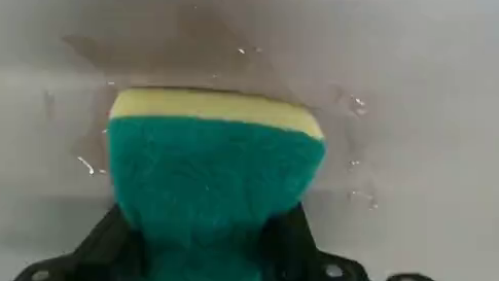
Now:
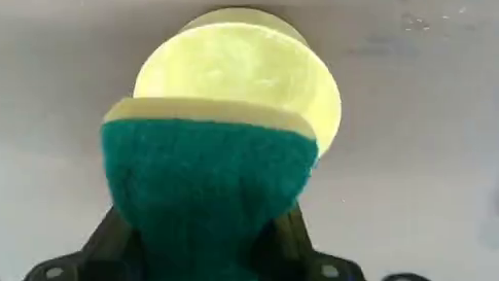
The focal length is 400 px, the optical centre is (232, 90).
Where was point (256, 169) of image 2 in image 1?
moved
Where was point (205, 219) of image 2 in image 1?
moved
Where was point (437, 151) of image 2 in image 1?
out of view
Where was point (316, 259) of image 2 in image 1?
on the gripper
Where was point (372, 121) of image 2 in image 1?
out of view
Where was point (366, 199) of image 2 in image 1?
out of view
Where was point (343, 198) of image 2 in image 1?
out of view
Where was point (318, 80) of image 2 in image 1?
out of view
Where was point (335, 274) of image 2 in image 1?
on the gripper
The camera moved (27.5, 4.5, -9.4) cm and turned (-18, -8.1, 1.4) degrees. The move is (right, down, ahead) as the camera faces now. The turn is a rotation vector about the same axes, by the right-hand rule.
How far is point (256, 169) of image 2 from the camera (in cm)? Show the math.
Match in image 1: it moved, so can't triangulate
Depth by eye ~ 11.4 cm
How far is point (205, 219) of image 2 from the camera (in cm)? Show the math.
Match in image 1: it moved, so can't triangulate
Depth by eye ~ 11.8 cm
